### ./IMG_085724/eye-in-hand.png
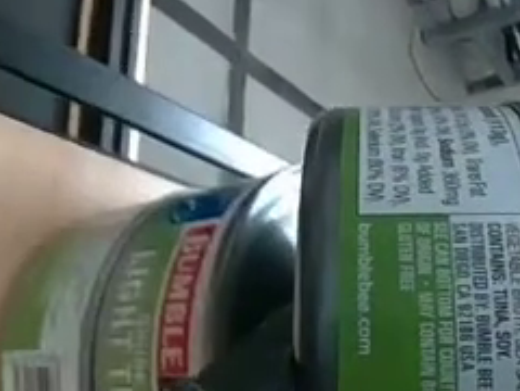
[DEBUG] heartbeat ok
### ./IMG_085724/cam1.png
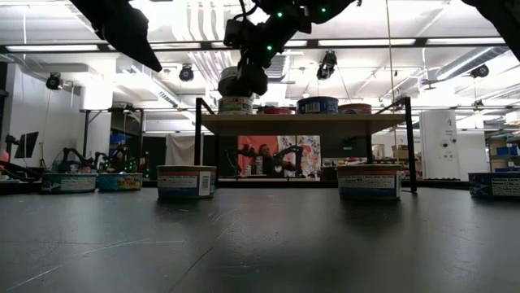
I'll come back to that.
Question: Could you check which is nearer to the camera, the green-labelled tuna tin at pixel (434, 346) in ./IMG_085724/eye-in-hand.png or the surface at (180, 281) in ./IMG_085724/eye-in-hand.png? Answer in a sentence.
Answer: In the comparison between the green-labelled tuna tin at pixel (434, 346) in ./IMG_085724/eye-in-hand.png and the surface at (180, 281) in ./IMG_085724/eye-in-hand.png, the closer to the camera is the green-labelled tuna tin at pixel (434, 346) in ./IMG_085724/eye-in-hand.png.

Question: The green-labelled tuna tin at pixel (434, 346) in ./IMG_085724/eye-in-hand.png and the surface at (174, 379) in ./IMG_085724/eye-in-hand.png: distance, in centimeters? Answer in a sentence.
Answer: The surface at (174, 379) in ./IMG_085724/eye-in-hand.png lies at a distance from the green-labelled tuna tin at pixel (434, 346) in ./IMG_085724/eye-in-hand.png of about 6.2cm.

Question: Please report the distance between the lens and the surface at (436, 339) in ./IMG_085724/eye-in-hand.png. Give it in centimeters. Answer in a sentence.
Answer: The z-distance from the camera to the surface at (436, 339) in ./IMG_085724/eye-in-hand.png is 7.9cm.

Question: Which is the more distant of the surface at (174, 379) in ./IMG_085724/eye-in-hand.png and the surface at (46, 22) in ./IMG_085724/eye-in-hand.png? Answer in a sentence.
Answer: Between the surface at (46, 22) in ./IMG_085724/eye-in-hand.png and the surface at (174, 379) in ./IMG_085724/eye-in-hand.png, the one that lies farther from the camera is the surface at (46, 22) in ./IMG_085724/eye-in-hand.png.

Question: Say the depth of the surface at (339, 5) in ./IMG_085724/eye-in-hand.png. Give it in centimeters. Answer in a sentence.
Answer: From where the picture was taken, the surface at (339, 5) in ./IMG_085724/eye-in-hand.png is about 249.9cm away.

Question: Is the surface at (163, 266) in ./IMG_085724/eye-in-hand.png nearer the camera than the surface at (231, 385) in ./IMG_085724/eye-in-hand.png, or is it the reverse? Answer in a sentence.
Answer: Between the surface at (163, 266) in ./IMG_085724/eye-in-hand.png and the surface at (231, 385) in ./IMG_085724/eye-in-hand.png, the lens is nearest to the surface at (231, 385) in ./IMG_085724/eye-in-hand.png.

